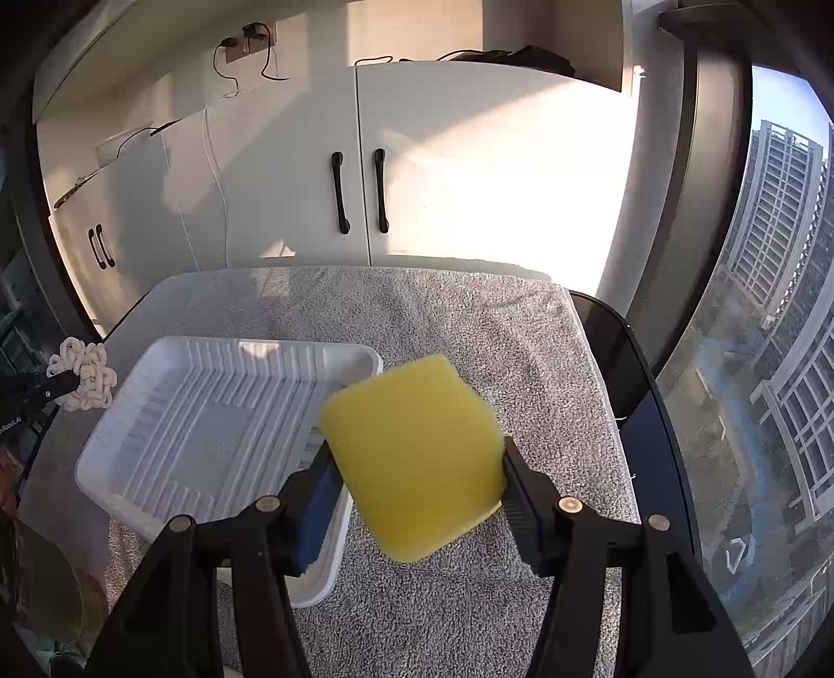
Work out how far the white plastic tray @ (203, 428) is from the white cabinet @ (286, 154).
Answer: approx 39.7cm
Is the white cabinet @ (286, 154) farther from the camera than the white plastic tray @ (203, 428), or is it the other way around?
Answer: That would be the white cabinet.
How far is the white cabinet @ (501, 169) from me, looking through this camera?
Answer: It's roughly 37.3cm from the lens.
